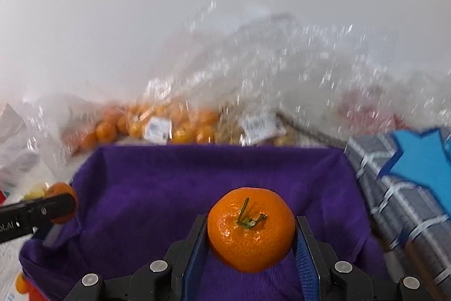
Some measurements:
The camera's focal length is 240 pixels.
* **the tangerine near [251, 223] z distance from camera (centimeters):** 9.6
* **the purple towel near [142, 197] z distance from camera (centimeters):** 25.3
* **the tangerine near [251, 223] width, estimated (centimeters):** 3.9
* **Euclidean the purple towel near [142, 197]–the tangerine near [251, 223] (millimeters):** 203
